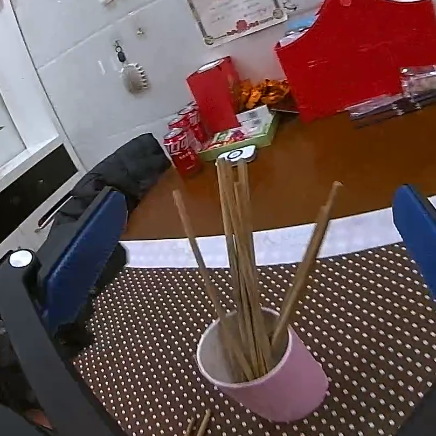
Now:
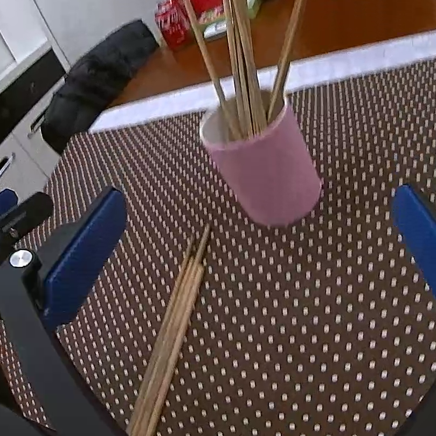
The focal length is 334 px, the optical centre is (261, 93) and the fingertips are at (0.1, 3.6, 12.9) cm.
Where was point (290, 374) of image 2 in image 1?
out of view
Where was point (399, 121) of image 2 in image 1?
[417, 316]
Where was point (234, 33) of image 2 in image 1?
[234, 261]
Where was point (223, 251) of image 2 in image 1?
out of view
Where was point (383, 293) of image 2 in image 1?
out of view
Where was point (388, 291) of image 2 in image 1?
out of view
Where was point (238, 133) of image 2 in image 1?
[241, 354]
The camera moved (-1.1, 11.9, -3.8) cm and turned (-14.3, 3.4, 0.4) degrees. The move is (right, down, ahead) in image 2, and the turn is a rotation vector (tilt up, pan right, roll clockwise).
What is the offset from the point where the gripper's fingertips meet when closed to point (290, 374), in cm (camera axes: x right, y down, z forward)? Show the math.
In image 1: out of view, so can't triangulate
Depth by eye ~ 17.4 cm
Right of the camera ~ 2.1 cm
Down from the camera ~ 20.0 cm
Offset = (right, down, depth) - fingertips = (2.1, 20.0, 17.4) - (0.1, 3.6, 12.9) = (2.0, 16.4, 4.5) cm
Is that point where the fingertips would close? no
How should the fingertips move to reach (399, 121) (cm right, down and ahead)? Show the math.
In image 1: (417, 316)
Lens distortion: too large to triangulate
Depth by eye ~ 35.0 cm
Right of the camera ~ 15.5 cm
Down from the camera ~ 3.1 cm
Offset = (right, down, depth) - fingertips = (15.5, 3.1, 35.0) - (0.1, 3.6, 12.9) = (15.4, -0.5, 22.1) cm
Is that point where the fingertips would close? no
